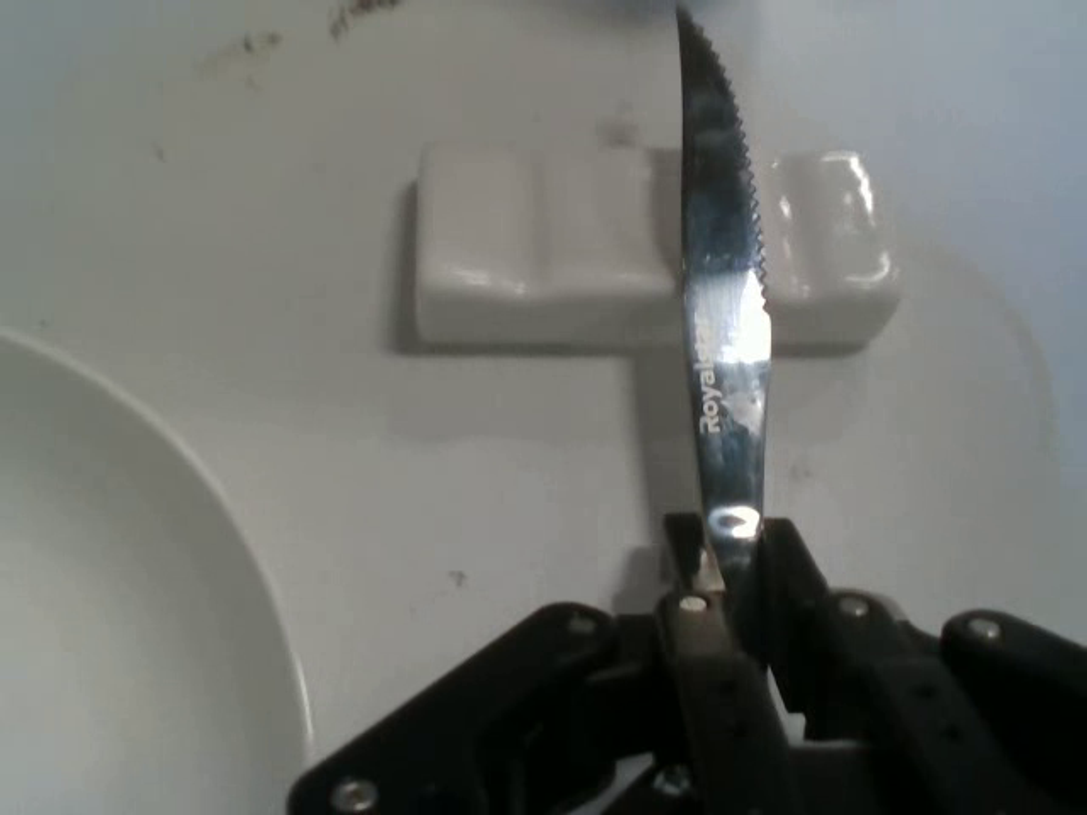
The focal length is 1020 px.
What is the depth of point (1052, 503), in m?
0.227
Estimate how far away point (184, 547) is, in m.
0.183
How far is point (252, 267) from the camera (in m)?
0.228
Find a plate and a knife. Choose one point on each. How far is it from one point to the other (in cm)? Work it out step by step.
Plate: at (153, 696), depth ≈ 18.5 cm
Knife: at (726, 321), depth ≈ 18.4 cm
Offset in the image plane ≈ 12.2 cm
Depth offset = 18.5 − 18.4 = 0.1 cm
Total distance = √(offset in the image plane² + depth offset²) = √(12.2² + 0.1²) = 12.2 cm
